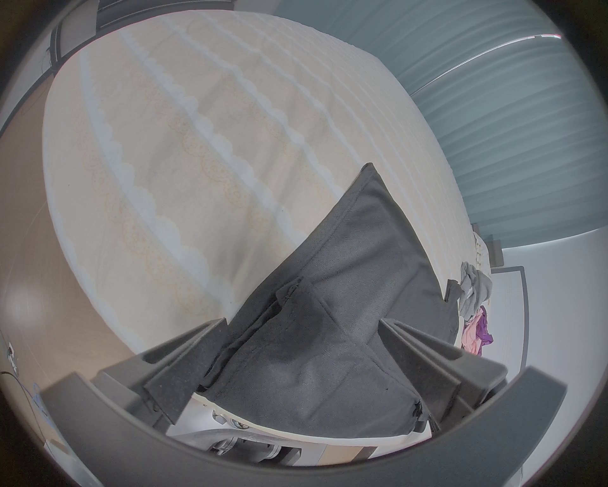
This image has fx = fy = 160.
Please report the distance between the lens and pixel (319, 220). Round it.
=> roughly 6 in
How far does the camera sit from pixel (294, 308)? Round it.
=> roughly 5 in
Between pixel (303, 303) and pixel (273, 348), which is further from where the shot was taken?
=> pixel (303, 303)
From this vantage point, how far off is pixel (234, 99)? Round it.
=> roughly 5 in
What's the as-the-crow-flies distance from pixel (319, 220) to pixel (303, 303)? Round it.
=> roughly 3 in
